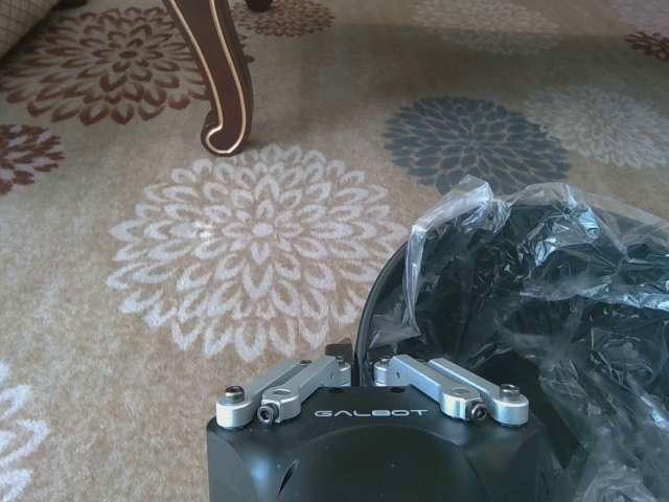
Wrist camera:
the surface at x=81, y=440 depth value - 442 millimeters.
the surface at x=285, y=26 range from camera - 1149 millimeters.
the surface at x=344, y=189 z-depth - 727 millimeters.
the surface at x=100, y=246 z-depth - 613 millimeters.
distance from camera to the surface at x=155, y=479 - 423 millimeters.
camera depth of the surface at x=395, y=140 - 833 millimeters.
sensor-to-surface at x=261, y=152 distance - 780 millimeters.
